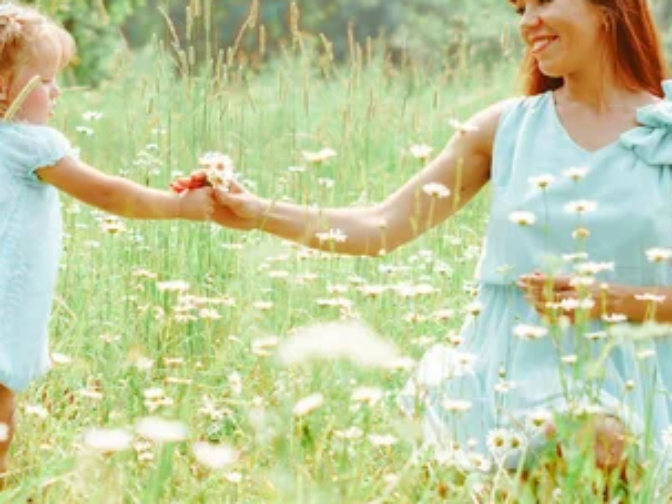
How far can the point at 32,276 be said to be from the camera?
2938 mm

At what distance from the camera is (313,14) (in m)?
37.7

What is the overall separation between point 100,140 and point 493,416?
420 cm

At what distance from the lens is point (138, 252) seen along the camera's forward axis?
3.88 metres

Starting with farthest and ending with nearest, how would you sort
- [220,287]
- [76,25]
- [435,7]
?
[435,7]
[76,25]
[220,287]

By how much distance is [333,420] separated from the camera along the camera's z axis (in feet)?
8.03

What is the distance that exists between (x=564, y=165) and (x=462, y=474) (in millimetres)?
745

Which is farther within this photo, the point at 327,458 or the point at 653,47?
the point at 653,47

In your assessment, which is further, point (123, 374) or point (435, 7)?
point (435, 7)

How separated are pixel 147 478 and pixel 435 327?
1300mm

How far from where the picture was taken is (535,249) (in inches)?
124

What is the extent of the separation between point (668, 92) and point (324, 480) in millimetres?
1446

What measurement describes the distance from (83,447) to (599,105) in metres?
1.39

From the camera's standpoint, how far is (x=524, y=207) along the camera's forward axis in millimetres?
3144

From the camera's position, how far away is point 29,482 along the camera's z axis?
2667 mm

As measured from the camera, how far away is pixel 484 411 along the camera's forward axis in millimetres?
3083

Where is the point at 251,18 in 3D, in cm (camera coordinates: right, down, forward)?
(-21, -59, 362)

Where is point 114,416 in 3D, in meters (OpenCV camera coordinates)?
(-0.46, 0.34, 2.94)

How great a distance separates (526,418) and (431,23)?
3208 cm

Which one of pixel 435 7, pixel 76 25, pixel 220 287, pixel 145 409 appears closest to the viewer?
pixel 145 409

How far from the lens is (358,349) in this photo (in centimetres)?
220

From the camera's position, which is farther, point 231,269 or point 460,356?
point 231,269
